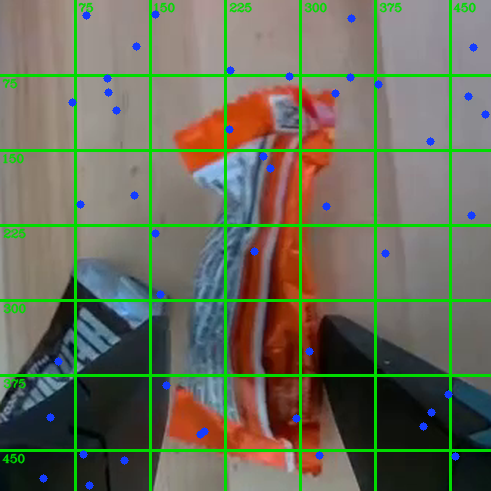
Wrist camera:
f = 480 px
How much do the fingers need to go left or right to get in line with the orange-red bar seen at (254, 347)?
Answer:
Left by 0.1 inches.
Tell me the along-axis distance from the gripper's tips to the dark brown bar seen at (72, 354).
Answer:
0.6 inches.
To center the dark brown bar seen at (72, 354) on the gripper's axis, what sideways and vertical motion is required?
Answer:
Left by 1.9 inches, down by 0.5 inches.
